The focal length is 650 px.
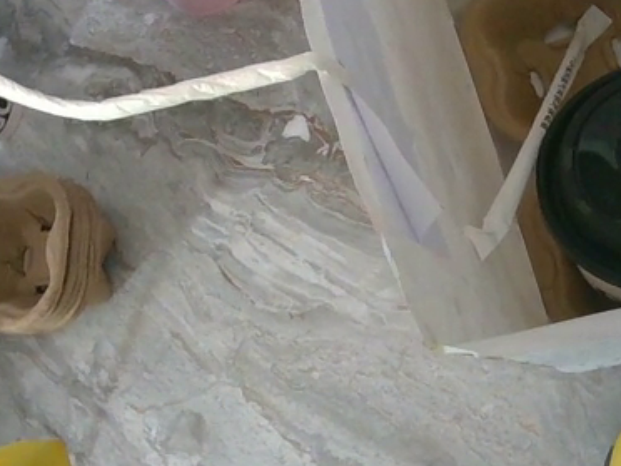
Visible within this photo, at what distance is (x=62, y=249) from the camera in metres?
0.430

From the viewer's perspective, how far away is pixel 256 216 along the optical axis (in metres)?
0.451

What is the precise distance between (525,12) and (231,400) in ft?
0.987

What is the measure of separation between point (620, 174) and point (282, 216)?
0.252 m

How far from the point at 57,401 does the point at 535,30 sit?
0.425m

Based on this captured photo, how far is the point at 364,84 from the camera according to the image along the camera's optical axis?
14.4cm

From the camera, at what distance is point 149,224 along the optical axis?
0.492 metres

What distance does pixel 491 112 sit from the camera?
14.01 inches

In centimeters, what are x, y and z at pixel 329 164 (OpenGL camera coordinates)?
(1.3, 4.6, -43.3)

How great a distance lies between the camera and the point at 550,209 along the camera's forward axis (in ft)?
0.782

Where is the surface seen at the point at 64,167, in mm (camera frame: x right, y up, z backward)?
(-203, 54, -544)

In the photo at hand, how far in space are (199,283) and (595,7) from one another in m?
0.306

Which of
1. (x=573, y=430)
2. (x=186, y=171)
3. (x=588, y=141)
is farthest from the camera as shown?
(x=186, y=171)

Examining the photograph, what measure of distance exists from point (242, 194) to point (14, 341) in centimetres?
23.5

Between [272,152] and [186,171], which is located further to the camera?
[186,171]

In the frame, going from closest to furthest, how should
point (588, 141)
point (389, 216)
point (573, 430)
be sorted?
point (389, 216) < point (588, 141) < point (573, 430)

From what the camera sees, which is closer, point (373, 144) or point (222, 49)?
point (373, 144)

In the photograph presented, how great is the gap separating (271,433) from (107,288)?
6.57 inches

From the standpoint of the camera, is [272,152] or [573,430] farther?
[272,152]

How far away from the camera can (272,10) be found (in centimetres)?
47.7

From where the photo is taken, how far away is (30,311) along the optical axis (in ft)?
1.406

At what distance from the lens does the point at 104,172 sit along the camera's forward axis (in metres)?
0.523

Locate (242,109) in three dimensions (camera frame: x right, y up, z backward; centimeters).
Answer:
(-4.9, 8.9, -47.3)
